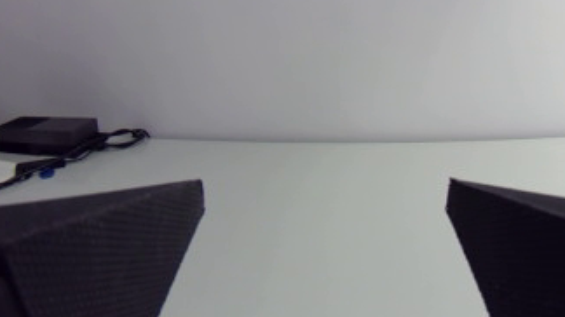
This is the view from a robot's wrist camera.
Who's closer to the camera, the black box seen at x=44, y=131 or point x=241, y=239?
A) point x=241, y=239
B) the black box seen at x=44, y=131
A
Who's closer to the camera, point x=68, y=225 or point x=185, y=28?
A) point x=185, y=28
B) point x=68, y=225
B
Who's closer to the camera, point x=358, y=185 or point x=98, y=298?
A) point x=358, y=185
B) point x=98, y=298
B
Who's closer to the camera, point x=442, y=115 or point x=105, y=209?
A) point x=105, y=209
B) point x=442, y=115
A
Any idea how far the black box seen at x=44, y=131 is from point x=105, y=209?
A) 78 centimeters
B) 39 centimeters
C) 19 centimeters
A
